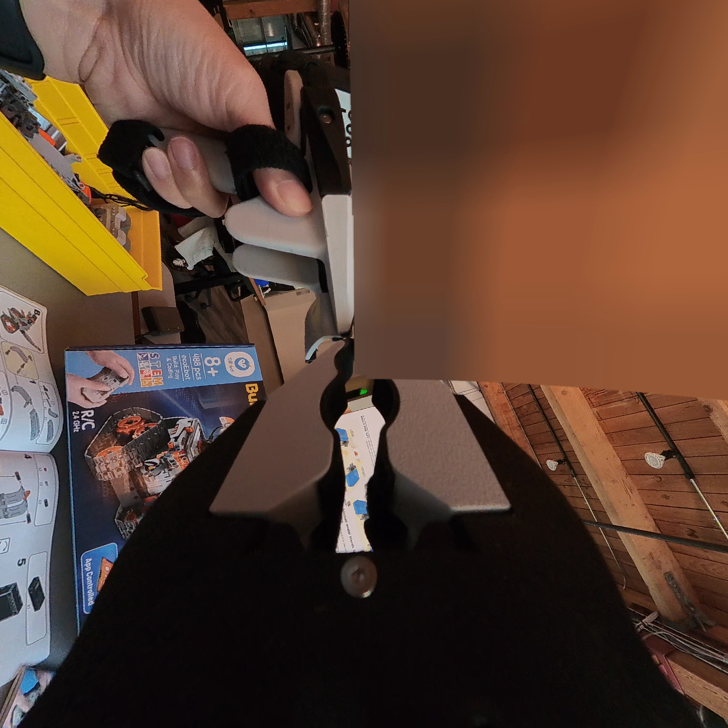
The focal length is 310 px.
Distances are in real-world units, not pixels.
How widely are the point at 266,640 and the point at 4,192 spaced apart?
19.86 inches

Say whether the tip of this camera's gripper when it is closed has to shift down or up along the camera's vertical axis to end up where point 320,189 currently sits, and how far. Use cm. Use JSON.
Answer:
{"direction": "up", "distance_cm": 6.8}

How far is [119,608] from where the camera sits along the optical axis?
0.050m

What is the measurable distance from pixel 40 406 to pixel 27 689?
24.0cm

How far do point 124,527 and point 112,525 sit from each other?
0.011m

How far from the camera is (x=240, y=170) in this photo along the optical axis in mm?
138

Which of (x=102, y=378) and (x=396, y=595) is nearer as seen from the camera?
(x=396, y=595)

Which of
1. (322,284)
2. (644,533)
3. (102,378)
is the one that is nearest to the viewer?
(322,284)

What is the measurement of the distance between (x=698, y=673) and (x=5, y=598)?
148.44 inches

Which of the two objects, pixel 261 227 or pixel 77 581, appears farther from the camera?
pixel 77 581

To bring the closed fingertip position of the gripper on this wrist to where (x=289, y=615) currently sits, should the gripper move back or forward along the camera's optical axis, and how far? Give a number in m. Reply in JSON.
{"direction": "back", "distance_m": 0.107}

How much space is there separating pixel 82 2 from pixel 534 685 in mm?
249

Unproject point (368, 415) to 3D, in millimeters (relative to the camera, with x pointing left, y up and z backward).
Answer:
(-9, -104, -611)

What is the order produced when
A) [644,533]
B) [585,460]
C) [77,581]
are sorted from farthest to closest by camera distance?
[585,460] → [644,533] → [77,581]

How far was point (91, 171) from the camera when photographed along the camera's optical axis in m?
0.483

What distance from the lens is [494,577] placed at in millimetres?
50

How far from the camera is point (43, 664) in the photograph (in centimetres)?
27.0

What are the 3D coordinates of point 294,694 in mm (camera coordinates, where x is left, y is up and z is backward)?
(9, -42, -39)

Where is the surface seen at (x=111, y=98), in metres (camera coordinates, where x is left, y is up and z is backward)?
(0.120, 0.126, -0.145)

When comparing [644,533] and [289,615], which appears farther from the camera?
[644,533]

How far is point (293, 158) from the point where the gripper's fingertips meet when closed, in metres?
0.088

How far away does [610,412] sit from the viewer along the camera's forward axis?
2.830m

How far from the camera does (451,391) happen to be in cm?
9.7

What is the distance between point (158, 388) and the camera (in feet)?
1.281

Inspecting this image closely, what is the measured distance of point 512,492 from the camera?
67 mm

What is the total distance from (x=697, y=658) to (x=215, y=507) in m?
3.893

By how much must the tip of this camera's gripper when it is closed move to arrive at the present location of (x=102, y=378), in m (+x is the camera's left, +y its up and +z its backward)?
(0.307, -0.031, -0.207)
